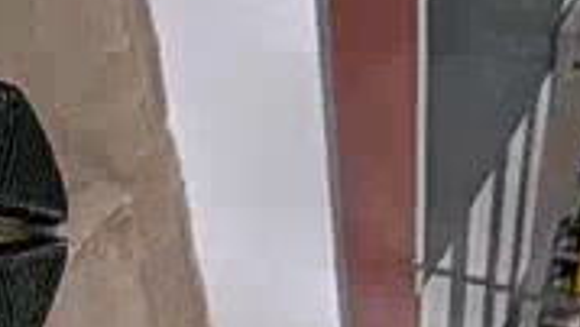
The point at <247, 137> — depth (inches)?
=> Estimated at 19.0 inches.
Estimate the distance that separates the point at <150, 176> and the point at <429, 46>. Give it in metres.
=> About 3.094 metres.
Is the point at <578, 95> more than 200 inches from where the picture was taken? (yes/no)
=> Yes.
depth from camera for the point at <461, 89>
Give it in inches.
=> Somewhere near 154.7 inches.
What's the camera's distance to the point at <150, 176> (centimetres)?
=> The point at <150, 176> sits about 38.3 centimetres away.
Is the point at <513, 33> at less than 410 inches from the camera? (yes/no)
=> Yes.
